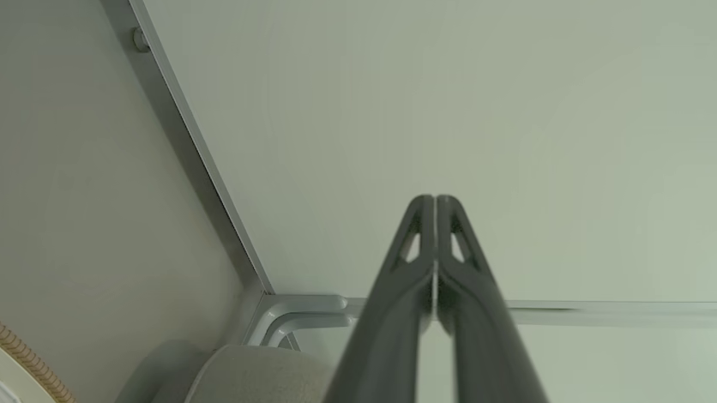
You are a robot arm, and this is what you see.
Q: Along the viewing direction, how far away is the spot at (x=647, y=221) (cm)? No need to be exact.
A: 63 cm
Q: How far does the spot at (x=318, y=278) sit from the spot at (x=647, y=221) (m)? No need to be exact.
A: 0.62 m
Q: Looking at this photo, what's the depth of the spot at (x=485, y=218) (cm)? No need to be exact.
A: 70 cm
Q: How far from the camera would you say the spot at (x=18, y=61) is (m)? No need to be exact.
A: 0.52 m
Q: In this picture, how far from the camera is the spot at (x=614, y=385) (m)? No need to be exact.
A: 0.93 m
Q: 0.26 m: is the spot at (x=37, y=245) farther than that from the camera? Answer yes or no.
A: yes
